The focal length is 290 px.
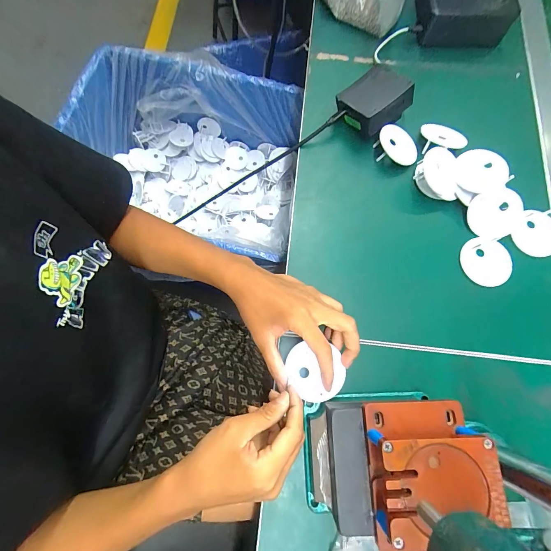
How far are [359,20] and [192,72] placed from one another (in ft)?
1.090

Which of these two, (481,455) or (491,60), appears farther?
(491,60)

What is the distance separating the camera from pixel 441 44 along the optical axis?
0.427m

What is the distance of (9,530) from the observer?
0.774 feet

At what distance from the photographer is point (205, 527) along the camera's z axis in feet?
2.795

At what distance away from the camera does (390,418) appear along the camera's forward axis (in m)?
0.259

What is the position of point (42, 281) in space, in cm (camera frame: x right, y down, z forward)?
(-18.0, 0.4, 22.5)

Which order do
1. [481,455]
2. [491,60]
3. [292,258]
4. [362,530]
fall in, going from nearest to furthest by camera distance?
1. [481,455]
2. [362,530]
3. [292,258]
4. [491,60]

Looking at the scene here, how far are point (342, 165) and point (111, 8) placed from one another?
0.782m

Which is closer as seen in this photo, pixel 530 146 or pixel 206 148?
pixel 530 146

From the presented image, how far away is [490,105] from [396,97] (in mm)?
210

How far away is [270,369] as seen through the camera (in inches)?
12.10

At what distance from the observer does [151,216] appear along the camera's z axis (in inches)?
14.91

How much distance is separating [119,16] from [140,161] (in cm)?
36.2

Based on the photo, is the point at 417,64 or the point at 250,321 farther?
the point at 417,64

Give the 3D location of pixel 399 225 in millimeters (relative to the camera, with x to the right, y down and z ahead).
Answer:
(165, -66, 389)

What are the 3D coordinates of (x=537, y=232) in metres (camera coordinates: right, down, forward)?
(0.334, -0.055, 0.371)

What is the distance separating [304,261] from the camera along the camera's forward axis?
373mm

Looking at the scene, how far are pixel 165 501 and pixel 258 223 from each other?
1.883 ft

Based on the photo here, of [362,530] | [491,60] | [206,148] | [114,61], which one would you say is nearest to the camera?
[362,530]

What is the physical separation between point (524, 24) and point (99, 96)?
31.72 inches

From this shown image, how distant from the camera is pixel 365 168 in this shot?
1.330 ft

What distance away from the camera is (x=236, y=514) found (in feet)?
1.356
